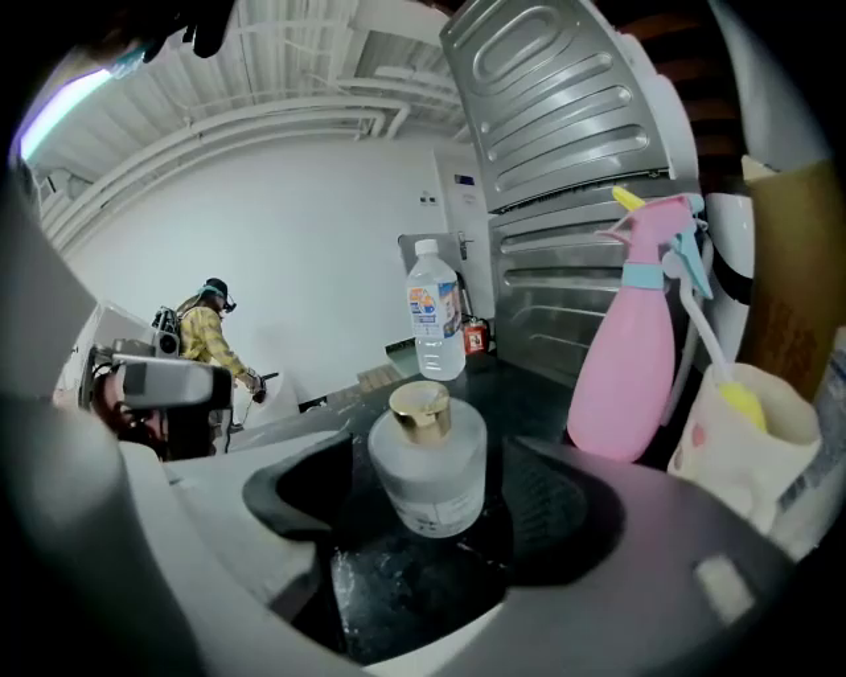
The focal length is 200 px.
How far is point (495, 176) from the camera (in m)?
0.47
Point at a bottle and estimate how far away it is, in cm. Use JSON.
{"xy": [432, 283], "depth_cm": 25.6}
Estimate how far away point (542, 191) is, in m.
0.38
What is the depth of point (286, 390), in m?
1.44
